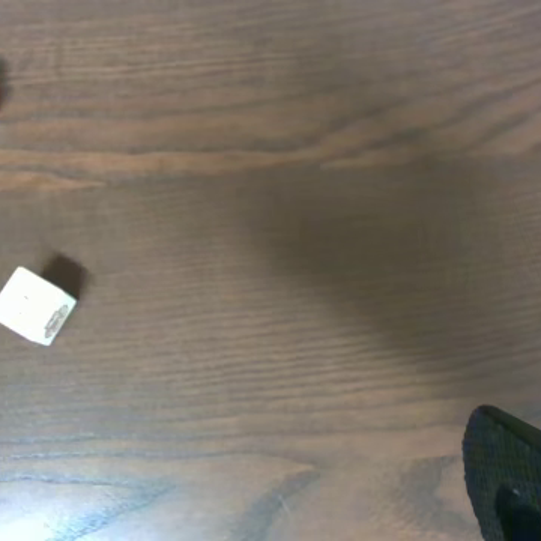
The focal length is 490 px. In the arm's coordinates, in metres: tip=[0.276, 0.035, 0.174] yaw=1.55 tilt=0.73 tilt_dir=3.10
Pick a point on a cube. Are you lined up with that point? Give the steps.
Cube: pixel (32, 307)
Where the gripper would land if lowered straight down: (215, 428)
Error right in the image ≈ -0.097 m
Error up in the image ≈ 0.062 m
Image right, in the arm's axes = (cos(yaw), sin(yaw)) = (cos(1.55), sin(1.55)) = (0.021, 1.000)
Image up, in the arm's axes = (-sin(yaw), cos(yaw)) = (-1.000, 0.021)
Move = error right × image right + error up × image up = -0.097 × (0.021, 1.000) + 0.062 × (-1.000, 0.021) = (-0.064, -0.096) m
New position = tip + move = (0.276, 0.035) + (-0.064, -0.096) = (0.212, -0.061) m
Length of the move = √((-0.064)² + (-0.096)²) = 0.115 m
Lined up (within 0.02 m)? 0.115 ≥ 0.02, so no
